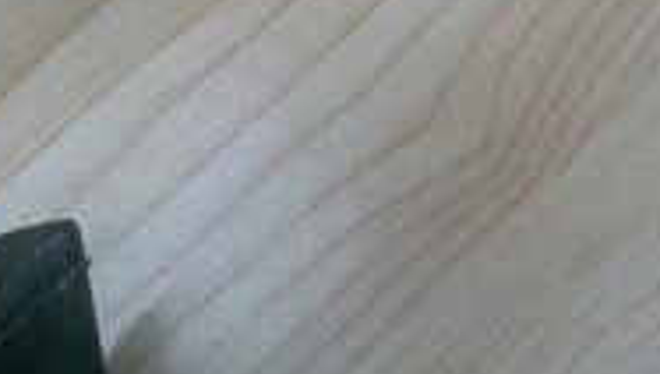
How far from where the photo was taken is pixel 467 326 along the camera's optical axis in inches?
4.08

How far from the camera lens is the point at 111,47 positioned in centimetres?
13.3

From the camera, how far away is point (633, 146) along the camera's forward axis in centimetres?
11.3

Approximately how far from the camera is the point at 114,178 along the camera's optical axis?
122mm

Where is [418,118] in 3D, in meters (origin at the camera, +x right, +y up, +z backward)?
(0.014, 0.011, -0.120)

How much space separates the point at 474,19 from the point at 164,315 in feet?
0.223

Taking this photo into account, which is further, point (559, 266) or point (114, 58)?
point (114, 58)

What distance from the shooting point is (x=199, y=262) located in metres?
0.113

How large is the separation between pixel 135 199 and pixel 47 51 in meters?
0.033

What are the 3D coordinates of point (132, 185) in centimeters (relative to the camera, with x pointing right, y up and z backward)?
(-2.9, 0.0, -12.1)

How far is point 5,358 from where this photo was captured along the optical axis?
7.2 cm

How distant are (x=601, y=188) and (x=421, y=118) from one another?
30 mm

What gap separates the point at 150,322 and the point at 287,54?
48mm

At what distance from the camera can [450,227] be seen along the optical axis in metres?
0.111

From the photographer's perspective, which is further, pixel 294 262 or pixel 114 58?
pixel 114 58

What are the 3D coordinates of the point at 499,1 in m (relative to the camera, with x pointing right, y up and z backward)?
(0.029, 0.031, -0.129)

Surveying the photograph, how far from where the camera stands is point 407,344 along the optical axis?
0.103m

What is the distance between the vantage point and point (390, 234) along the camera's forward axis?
0.366 ft

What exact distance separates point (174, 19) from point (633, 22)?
7.6 centimetres

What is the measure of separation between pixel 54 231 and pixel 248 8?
61 millimetres
